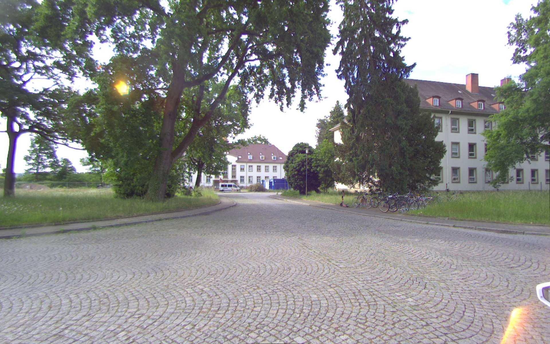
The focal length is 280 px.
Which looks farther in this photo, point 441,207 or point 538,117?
point 538,117

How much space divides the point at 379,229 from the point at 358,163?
665 inches

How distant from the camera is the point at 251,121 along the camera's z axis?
46.1 m

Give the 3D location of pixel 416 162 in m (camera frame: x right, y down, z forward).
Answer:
(13.02, -0.99, 26.40)

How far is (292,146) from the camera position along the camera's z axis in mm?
36918

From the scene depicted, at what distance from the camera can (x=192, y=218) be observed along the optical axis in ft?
42.0

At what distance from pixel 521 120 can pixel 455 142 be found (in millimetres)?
13804

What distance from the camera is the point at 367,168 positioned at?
1003 inches

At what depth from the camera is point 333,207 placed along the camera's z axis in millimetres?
19403

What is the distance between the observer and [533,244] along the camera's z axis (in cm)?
679

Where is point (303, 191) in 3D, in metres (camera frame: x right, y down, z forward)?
(3.45, 2.25, 36.88)

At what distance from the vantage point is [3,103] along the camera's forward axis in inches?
770

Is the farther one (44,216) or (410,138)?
(410,138)

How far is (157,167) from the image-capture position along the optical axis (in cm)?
1928

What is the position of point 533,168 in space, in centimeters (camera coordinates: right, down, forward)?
(4047, -83, 4454)

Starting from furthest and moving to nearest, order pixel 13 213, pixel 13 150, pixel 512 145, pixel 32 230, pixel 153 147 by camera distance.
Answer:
pixel 512 145
pixel 13 150
pixel 153 147
pixel 13 213
pixel 32 230

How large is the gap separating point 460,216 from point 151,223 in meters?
13.6

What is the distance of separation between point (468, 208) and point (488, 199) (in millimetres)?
1218

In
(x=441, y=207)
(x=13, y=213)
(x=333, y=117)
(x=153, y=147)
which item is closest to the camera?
(x=13, y=213)

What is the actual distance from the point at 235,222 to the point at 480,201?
464 inches

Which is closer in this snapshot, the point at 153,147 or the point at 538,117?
the point at 153,147

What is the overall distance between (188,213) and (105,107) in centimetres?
629

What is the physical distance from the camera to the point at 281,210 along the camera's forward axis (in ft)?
53.4
